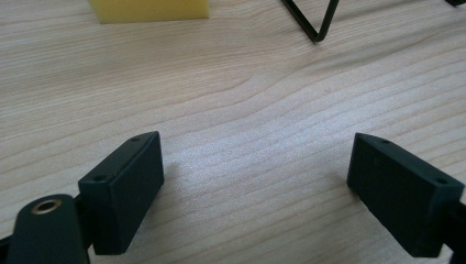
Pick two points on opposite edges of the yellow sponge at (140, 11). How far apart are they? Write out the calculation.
True size ≈ 6.6 cm
Edge pixels: (95, 11), (208, 11)
Apparent size = 208 - 95 = 113 px
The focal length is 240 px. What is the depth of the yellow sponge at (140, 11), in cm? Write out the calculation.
Distance from the camera = focal length × true size / apparent size = 240 × 6.6 / 113 = 14.0 cm
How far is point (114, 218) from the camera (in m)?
0.060
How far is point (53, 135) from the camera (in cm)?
10.9
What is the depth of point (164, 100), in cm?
11.9
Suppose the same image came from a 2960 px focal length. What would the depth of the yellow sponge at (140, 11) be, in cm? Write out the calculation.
Distance from the camera = focal length × true size / apparent size = 2960 × 6.6 / 113 = 172.9 cm
